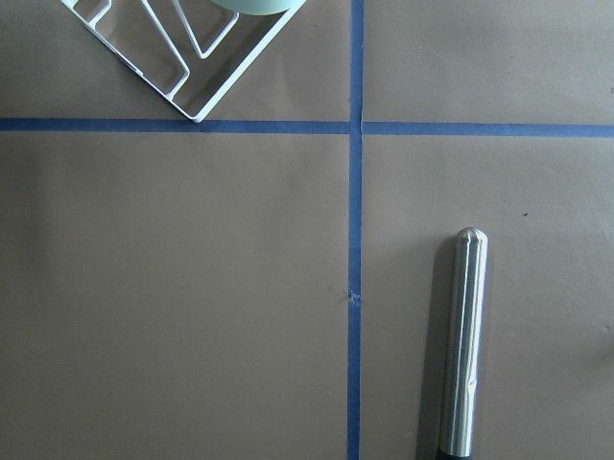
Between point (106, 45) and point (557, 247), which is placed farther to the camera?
point (557, 247)

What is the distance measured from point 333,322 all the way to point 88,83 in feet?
0.856

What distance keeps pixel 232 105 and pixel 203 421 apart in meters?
0.246

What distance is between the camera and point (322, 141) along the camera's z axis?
13.57 inches

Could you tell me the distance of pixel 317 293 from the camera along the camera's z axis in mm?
349

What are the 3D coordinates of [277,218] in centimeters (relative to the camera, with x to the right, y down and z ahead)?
(-2.3, -1.1, 34.5)

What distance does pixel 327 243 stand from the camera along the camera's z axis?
34.8 cm

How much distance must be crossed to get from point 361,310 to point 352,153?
0.404 feet

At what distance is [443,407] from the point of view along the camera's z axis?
0.348 m

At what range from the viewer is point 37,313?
0.341 meters

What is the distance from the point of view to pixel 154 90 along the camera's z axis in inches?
13.27

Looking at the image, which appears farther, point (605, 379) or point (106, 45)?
point (605, 379)

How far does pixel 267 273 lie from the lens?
1.138 ft

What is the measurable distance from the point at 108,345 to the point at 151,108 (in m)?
0.185

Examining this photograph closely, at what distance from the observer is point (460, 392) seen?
33.8 centimetres

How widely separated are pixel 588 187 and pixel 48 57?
42.9 cm

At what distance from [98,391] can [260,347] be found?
130 mm

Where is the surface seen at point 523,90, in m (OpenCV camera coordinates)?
(0.169, -0.111, 0.348)

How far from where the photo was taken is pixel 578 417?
0.360 meters

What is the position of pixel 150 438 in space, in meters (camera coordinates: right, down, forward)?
(-0.123, 0.161, 0.348)
